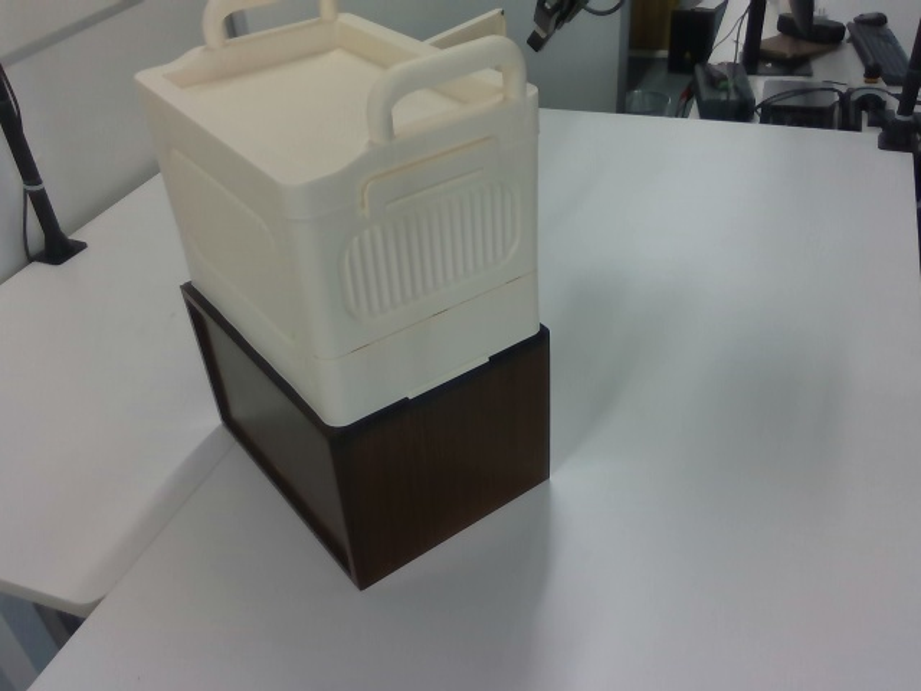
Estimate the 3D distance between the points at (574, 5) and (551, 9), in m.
0.042
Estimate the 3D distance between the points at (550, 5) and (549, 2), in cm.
0.4
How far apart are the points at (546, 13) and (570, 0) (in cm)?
3.6
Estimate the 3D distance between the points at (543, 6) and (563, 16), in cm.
5.0
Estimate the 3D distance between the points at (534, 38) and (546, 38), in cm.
1.5
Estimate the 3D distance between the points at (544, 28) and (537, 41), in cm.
3.6
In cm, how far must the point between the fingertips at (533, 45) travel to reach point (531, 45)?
1.3
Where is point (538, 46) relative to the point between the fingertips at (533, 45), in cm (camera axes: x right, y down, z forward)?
0.7, 0.6, -1.1
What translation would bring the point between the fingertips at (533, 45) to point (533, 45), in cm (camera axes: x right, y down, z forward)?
-0.1, 0.5, -1.5
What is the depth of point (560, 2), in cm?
109.3
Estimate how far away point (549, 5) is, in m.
1.083
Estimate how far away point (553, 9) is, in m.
1.082
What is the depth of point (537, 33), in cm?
116.2
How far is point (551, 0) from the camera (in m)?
1.084
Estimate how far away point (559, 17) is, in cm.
113.0
